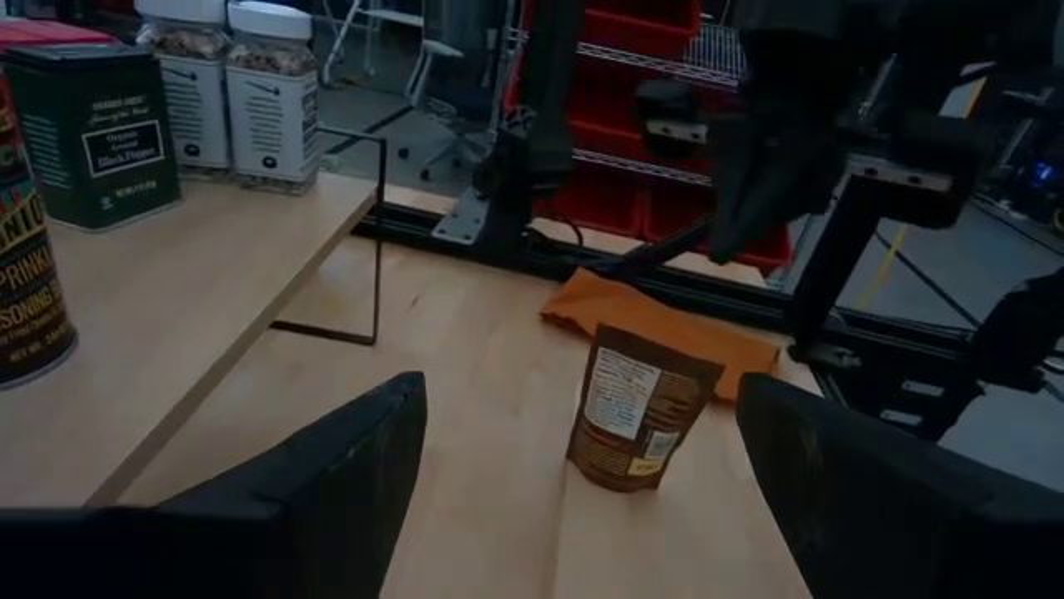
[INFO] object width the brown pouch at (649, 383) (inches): 2.9
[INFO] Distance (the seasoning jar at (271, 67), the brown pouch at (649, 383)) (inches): 11.6
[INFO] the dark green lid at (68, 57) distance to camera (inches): 9.5
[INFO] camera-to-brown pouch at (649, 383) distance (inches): 13.3
